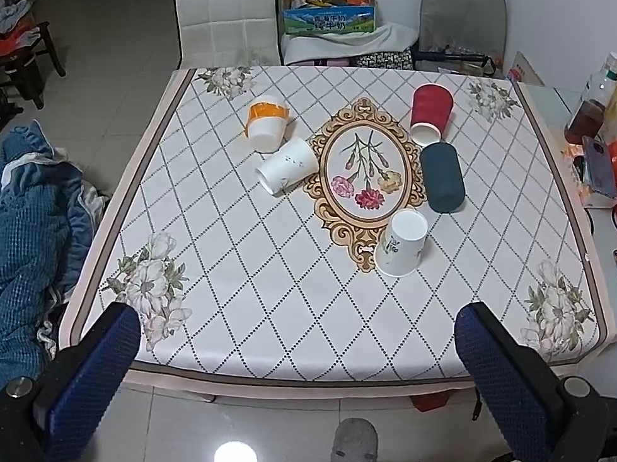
[request] A person faces the camera. To push the white paper cup seen at (266, 123) toward the red cup seen at (434, 103), which way should they slide it, their left or right?
A) left
B) right
[reply] A
[request] Reading the scene right to left like a line of text, which comes first, the red cup seen at (434, 103) or the white paper cup seen at (266, 123)?
A) the white paper cup
B) the red cup
[reply] B
